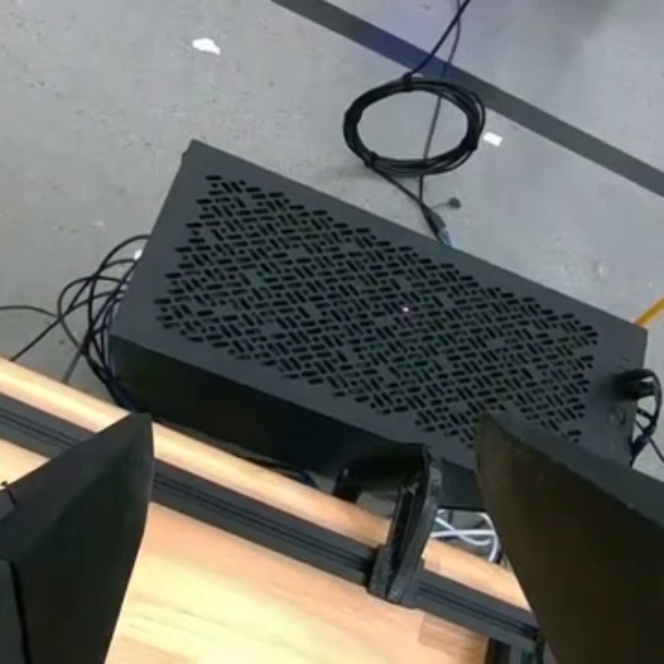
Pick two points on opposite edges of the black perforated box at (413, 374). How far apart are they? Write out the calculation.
Real span: about 58.8 cm
Opposite edges: (140, 263), (621, 460)
Apparent span = sqrt((621 - 140)^2 + (460 - 263)^2) = 520 px
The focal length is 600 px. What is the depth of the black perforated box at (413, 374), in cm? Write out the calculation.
Distance from the camera = focal length * real span / apparent span = 600 * 58.8 / 520 = 67.8 cm
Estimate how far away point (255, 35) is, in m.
1.41
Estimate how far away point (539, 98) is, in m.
1.55
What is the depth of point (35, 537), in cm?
6.3
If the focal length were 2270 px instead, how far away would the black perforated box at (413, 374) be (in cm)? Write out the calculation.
Distance from the camera = focal length * real span / apparent span = 2270 * 58.8 / 520 = 256.7 cm
